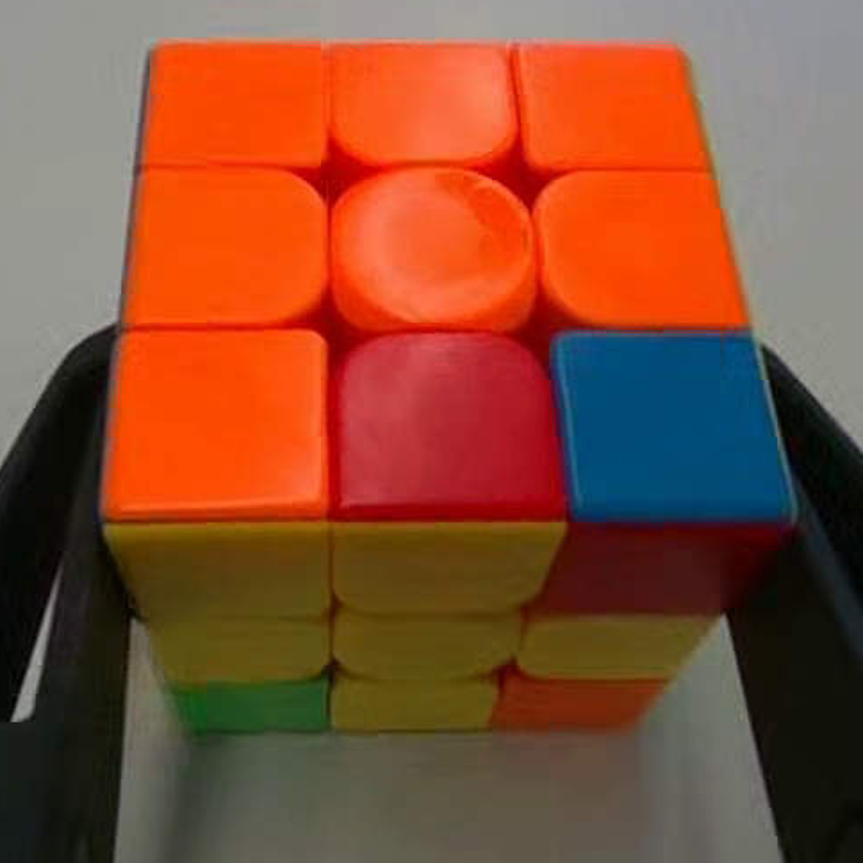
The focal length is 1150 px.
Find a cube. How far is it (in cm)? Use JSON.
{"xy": [430, 270], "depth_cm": 10.6}
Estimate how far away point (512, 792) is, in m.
0.14
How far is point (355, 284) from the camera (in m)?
0.10
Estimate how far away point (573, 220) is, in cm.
11.0
